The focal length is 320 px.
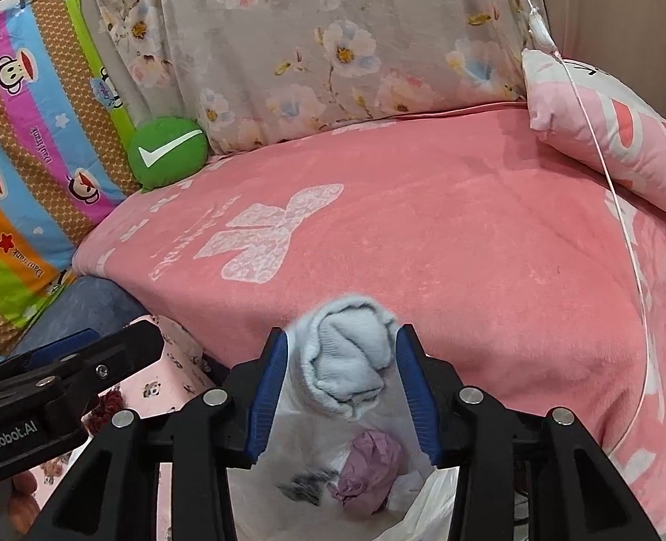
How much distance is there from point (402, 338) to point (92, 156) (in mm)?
1311

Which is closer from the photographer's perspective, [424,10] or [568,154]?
[568,154]

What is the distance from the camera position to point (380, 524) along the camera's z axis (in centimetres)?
31.9

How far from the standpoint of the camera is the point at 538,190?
0.381 metres

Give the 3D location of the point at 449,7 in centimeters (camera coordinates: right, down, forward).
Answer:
(26.8, -61.2, 52.0)

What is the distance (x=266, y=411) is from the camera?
86mm

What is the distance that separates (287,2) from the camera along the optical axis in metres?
0.632

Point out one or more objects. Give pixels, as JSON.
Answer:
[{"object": "rolled pale-blue sock", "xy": [347, 362]}]

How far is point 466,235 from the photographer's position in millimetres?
370

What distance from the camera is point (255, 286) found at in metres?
0.426

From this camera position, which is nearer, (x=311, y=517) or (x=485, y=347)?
(x=485, y=347)

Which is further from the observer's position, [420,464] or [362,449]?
[362,449]

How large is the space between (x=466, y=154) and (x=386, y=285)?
33.6cm

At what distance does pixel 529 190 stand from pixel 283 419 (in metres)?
0.453

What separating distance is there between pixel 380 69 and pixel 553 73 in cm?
46.4

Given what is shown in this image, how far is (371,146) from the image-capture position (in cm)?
69.1

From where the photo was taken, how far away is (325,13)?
630 mm

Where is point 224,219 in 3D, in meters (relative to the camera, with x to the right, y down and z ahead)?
(-0.229, -0.107, 0.639)
